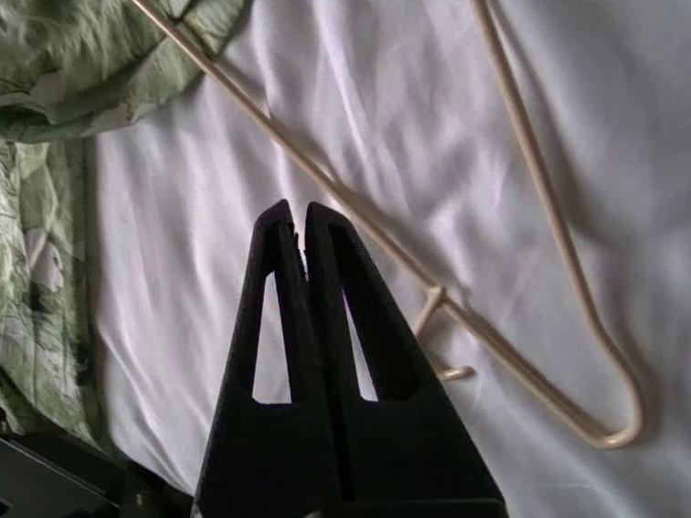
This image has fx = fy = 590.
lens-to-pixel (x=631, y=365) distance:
18.4 cm.
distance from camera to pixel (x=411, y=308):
21.4 cm.
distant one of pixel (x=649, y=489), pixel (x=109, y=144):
Pixel (x=109, y=144).
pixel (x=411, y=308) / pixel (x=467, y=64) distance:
8.6 cm.
